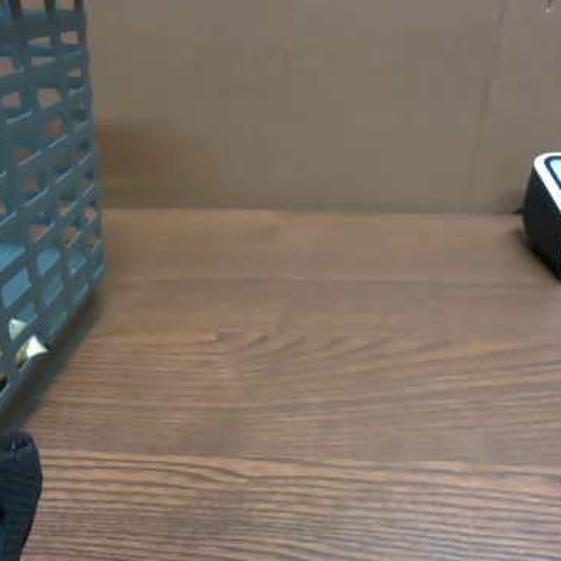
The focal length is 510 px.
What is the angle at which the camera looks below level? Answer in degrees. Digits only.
31
